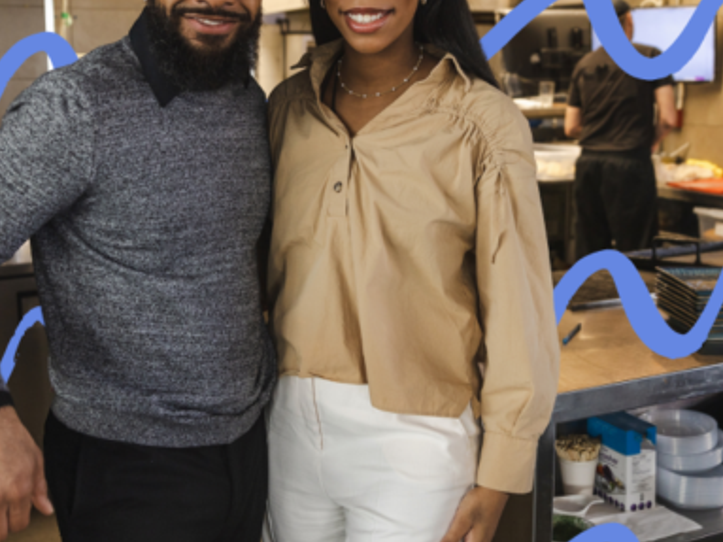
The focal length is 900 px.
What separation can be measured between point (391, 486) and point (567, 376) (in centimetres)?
61

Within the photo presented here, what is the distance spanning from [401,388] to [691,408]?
1498 millimetres

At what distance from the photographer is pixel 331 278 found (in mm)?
1420

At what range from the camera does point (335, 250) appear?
1.42 m

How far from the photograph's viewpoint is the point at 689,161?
5489 mm

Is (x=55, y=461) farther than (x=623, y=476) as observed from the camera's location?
No

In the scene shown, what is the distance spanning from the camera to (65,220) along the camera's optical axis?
1.29m

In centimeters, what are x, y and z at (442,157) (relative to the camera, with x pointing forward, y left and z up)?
(139, -13, 18)

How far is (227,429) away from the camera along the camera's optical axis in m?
1.37

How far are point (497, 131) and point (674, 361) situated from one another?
0.85m

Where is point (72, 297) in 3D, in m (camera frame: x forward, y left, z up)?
(1.31, 0.43, -0.04)

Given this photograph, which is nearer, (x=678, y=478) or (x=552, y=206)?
(x=678, y=478)

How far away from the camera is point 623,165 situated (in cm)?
476

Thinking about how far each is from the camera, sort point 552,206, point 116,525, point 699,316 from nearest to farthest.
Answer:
point 116,525
point 699,316
point 552,206

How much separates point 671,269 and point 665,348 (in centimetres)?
38

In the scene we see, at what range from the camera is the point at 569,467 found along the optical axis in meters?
2.09

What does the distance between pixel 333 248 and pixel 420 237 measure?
0.14 meters

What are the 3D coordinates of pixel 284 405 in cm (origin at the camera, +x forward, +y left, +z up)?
(149, 13, -22)

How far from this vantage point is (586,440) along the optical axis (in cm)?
211

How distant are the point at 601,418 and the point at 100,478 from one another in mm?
1287

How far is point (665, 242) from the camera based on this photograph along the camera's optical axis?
2.90 metres

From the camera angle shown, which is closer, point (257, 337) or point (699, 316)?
point (257, 337)

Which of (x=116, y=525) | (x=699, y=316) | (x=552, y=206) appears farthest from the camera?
(x=552, y=206)
